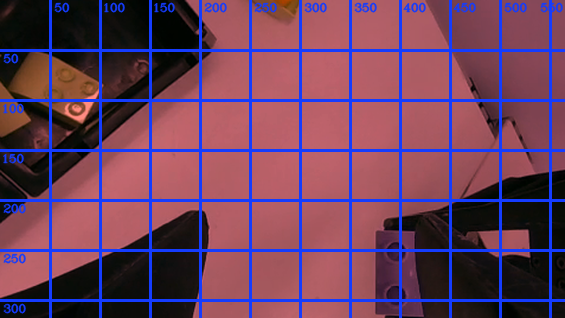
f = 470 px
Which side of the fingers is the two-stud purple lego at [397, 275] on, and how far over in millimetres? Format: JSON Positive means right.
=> {"right_mm": 33}
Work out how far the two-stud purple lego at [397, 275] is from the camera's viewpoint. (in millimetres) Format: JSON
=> {"estimate_mm": 175}
